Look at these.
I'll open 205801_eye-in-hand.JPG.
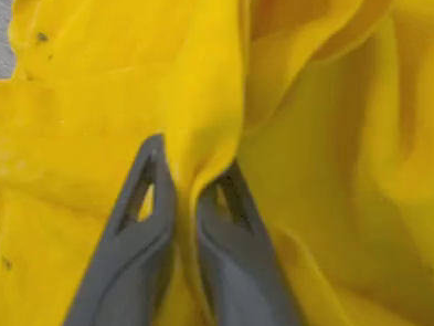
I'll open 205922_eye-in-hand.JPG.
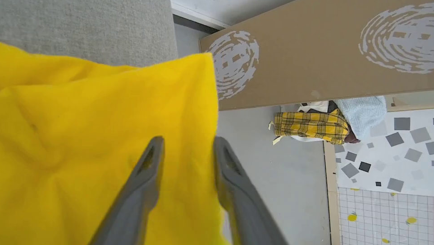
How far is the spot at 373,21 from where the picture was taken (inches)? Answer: 18.8
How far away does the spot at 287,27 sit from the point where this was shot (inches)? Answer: 23.2
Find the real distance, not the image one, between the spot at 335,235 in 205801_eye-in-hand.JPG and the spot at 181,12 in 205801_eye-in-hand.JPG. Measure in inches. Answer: 3.1
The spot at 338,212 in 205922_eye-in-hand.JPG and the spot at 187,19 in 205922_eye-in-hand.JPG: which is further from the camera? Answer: spot at 338,212 in 205922_eye-in-hand.JPG
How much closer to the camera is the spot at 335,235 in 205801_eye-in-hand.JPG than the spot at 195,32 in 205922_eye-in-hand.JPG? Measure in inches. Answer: 21.5
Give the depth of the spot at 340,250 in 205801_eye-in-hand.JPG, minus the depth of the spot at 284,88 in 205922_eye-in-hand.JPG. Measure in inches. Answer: -18.5
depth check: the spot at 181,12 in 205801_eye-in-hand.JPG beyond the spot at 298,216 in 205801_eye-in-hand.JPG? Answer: Yes
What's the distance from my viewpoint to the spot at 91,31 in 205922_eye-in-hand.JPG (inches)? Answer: 4.8
